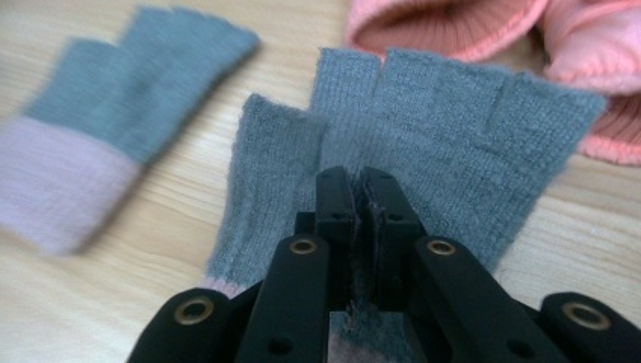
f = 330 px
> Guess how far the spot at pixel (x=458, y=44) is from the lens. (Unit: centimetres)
16.4
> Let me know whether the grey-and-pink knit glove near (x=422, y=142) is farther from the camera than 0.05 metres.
yes
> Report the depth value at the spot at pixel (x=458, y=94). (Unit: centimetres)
9.9
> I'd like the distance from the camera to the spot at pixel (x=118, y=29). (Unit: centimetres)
21.9
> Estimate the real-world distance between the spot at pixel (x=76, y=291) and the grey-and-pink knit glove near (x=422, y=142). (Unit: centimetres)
15.8
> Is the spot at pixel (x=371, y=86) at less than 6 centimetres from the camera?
no
